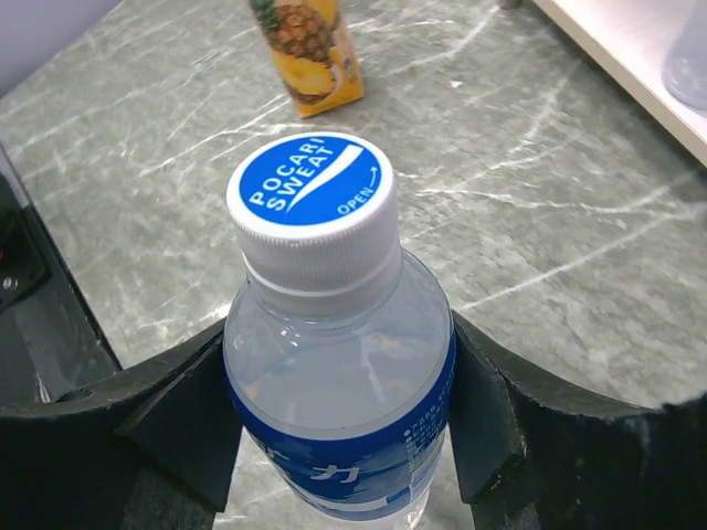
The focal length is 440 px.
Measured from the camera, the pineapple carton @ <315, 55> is 38.1 cm away.
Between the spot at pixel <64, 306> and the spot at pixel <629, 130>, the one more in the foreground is the spot at pixel <629, 130>.
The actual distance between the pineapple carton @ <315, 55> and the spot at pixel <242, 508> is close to 37.5 cm.
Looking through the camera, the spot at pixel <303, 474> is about 10.9 cm away.
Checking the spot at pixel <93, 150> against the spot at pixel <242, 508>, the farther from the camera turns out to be the spot at pixel <93, 150>.
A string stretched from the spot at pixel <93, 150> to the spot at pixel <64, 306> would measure 19.9 cm.
